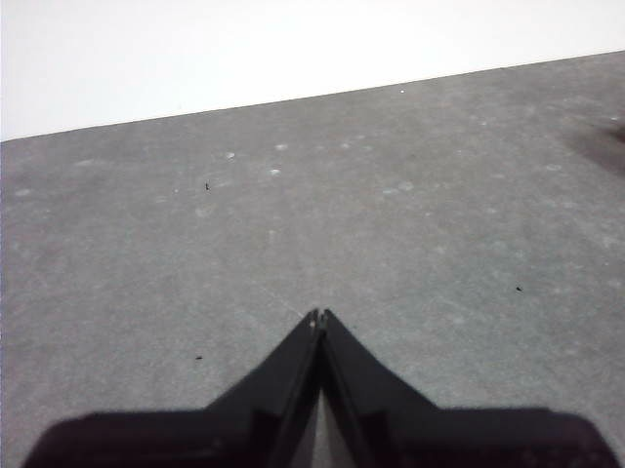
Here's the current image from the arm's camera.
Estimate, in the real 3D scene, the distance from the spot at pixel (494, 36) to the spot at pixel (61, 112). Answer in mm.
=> 717 mm
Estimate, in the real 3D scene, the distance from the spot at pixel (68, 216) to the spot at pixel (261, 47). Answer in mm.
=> 397 mm
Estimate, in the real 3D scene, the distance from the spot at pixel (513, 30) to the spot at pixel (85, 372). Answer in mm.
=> 817 mm
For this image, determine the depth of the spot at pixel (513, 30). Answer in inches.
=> 30.4 in
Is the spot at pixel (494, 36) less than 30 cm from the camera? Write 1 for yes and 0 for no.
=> 0
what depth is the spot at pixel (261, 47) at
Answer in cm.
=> 69.1 cm
